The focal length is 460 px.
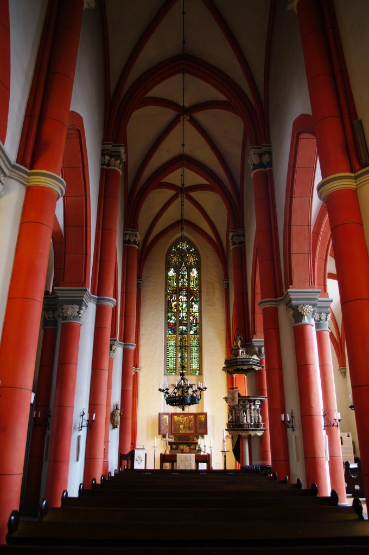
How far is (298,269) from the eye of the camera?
11.4 meters

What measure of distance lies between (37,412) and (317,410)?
246 inches

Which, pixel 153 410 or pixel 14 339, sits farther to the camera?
pixel 153 410

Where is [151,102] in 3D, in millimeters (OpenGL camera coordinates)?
(-1149, 6123, -16266)

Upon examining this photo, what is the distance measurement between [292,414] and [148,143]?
11.9 metres

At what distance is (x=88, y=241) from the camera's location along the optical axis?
11.3 meters

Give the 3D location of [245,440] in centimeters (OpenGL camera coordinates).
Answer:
(191, -516, -1466)

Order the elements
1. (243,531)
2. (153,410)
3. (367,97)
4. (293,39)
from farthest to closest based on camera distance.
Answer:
(153,410) → (293,39) → (367,97) → (243,531)

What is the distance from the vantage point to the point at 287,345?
11328mm

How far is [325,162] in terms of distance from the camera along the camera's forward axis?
7129 millimetres

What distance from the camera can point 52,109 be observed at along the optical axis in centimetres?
743

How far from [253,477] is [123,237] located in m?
10.8

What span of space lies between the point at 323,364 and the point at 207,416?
1047 centimetres

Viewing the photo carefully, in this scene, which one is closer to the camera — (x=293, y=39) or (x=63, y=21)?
(x=63, y=21)

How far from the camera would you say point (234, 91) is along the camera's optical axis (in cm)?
1447

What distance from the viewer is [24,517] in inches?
403

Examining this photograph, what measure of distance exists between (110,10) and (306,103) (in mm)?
6399

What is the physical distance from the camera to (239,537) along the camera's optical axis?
193 inches

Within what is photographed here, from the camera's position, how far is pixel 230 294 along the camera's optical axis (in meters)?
23.9

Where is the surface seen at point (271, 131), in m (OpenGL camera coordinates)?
(2.49, 4.21, -13.40)

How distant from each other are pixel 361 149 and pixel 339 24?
267cm

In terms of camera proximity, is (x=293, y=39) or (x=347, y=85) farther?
(x=293, y=39)

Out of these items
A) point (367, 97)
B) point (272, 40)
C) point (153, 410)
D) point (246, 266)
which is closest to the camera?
point (367, 97)
